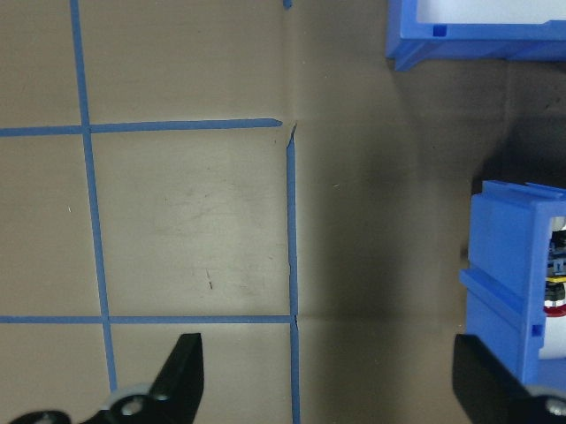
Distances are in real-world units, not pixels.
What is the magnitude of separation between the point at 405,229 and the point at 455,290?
0.095m

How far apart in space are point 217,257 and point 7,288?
0.276 metres

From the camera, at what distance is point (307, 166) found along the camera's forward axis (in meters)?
0.471

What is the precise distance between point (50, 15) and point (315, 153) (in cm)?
33.8

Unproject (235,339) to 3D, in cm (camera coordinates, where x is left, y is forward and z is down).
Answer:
(6.4, 51.1, 15.9)

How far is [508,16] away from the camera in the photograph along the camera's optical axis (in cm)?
42.5

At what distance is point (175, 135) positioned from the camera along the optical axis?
475 millimetres

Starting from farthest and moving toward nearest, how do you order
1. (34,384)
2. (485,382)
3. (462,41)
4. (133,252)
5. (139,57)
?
1. (34,384)
2. (133,252)
3. (139,57)
4. (462,41)
5. (485,382)

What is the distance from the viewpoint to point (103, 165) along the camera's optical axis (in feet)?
1.596

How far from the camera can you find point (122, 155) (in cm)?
48.3

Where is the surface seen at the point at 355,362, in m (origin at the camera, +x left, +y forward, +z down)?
(-0.086, 0.506, 0.186)

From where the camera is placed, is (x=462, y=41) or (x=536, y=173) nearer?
(x=462, y=41)

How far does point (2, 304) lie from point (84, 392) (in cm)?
15.6

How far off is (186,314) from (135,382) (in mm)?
120

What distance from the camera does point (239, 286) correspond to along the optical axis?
500mm

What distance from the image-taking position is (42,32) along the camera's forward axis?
465mm

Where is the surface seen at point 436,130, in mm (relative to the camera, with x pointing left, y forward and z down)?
(-167, 455, -91)

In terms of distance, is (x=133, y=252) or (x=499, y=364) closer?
(x=499, y=364)

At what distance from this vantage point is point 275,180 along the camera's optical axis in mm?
476

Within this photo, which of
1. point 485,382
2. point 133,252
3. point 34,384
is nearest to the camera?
point 485,382

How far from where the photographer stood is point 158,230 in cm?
49.5

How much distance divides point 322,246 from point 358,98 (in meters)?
0.174

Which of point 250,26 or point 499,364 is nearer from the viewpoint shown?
point 499,364
